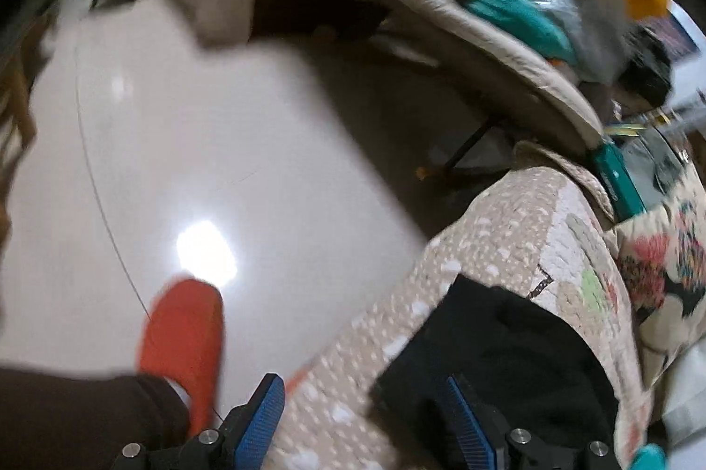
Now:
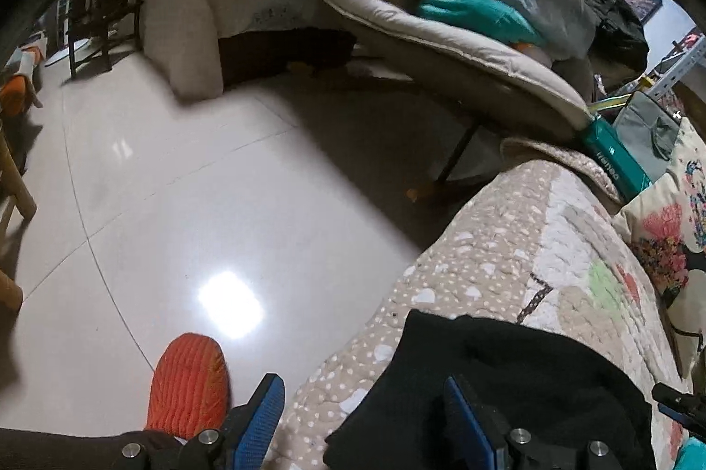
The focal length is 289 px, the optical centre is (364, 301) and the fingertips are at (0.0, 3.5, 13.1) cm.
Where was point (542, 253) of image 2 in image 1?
[547, 250]
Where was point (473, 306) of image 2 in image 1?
[493, 282]
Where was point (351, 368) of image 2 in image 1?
[391, 318]
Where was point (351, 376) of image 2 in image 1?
[391, 325]
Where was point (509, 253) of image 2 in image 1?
[521, 244]
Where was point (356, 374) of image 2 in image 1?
[396, 324]
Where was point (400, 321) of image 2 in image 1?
[432, 283]
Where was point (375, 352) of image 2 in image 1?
[412, 307]
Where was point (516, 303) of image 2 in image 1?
[526, 286]
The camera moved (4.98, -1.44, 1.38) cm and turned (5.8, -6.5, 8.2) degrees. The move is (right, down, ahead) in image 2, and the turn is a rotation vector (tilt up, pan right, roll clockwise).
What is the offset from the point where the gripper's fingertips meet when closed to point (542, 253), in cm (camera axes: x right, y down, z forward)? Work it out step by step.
In image 1: (547, 250)
Lens distortion: too large to triangulate
Depth ≈ 22.4 cm
Right of the camera ≈ 16.2 cm
Down from the camera ≈ -4.3 cm
From the fingertips = (right, down, depth) − fingertips = (16.2, -4.3, 22.4) − (0.0, 3.5, 13.1) = (16.2, -7.8, 9.3) cm
Would closing now pinch that exact spot? no
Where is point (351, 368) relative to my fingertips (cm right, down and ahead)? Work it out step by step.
In image 1: (391, 318)
Lens distortion: small
Corrected for the turn = (391, 318) rotated by (-5.8, 6.5, -8.2) degrees = (429, 342)
Disparity in x = 429 − 351 = 78 px
Pixels from centre = 429 − 364 = 65 px
Depth = (focal length × move right − pixels from centre × move ahead) / disparity = (289 × 4.98 − 65 × 1.38) / 78 = (1439.22 − 89.7) / 78 = 1349.52 / 78 = 17.3 cm
Right of the camera = (x − centre x) × depth / focal length = (351 − 364) × 17.3 / 289 = -0.8 cm
Down from the camera = (y − centre y) × depth / focal length = (368 − 301) × 17.3 / 289 = 4.0 cm
From the fingertips = (right, down, depth) − fingertips = (-0.8, 4.0, 17.3) − (0.0, 3.5, 13.1) = (-0.8, 0.5, 4.2) cm
Would closing now pinch that exact spot? no
